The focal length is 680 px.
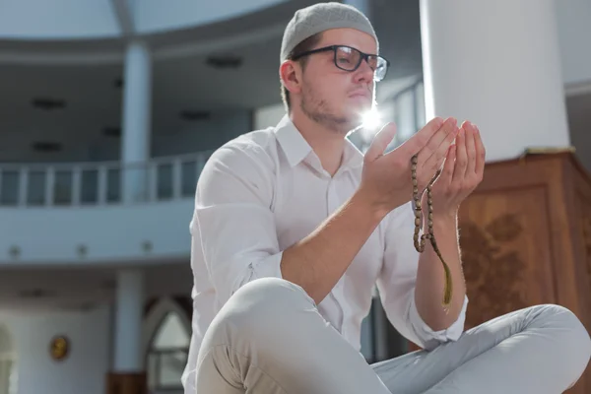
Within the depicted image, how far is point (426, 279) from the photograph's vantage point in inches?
63.5

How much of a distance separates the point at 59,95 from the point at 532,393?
48.9ft

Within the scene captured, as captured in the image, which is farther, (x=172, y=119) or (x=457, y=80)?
(x=172, y=119)

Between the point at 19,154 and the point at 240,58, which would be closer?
the point at 240,58

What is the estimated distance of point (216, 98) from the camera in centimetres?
1518

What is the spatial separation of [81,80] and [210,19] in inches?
147

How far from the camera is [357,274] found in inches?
69.8

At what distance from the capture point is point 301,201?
5.69 ft

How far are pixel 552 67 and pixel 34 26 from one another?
11117 mm

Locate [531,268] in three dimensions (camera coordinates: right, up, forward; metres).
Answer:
(1.10, -0.33, 3.19)

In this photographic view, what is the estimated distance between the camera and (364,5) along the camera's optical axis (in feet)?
31.6

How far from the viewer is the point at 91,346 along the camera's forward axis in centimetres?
1736

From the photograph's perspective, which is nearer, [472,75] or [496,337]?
[496,337]

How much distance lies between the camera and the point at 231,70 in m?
13.5

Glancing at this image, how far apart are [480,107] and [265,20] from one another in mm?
8631

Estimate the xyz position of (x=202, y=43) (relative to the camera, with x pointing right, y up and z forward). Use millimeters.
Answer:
(-1686, 2775, 12367)

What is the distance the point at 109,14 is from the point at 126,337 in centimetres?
574

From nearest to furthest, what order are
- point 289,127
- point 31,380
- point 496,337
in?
point 496,337, point 289,127, point 31,380

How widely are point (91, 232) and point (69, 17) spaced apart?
12.9 ft

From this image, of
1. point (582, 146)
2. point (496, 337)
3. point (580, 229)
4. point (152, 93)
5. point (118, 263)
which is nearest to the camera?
point (496, 337)

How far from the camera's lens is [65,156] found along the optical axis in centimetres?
1822

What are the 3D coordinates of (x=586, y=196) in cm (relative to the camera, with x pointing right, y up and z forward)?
(153, 0, 359)

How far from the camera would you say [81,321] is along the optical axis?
17.8 metres
